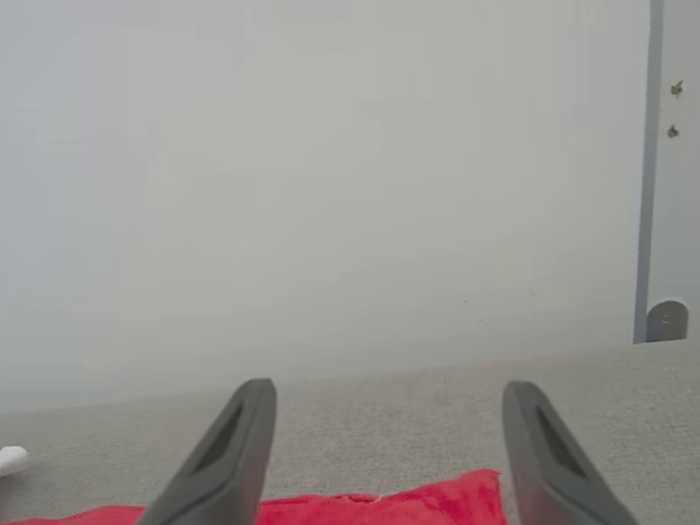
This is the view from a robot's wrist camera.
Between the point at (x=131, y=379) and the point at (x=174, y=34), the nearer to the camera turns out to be the point at (x=174, y=34).
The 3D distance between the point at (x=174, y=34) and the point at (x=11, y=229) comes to 10.5 inches.
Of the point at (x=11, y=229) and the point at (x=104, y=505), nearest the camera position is the point at (x=104, y=505).
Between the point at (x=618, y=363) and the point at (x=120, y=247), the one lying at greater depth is the point at (x=120, y=247).
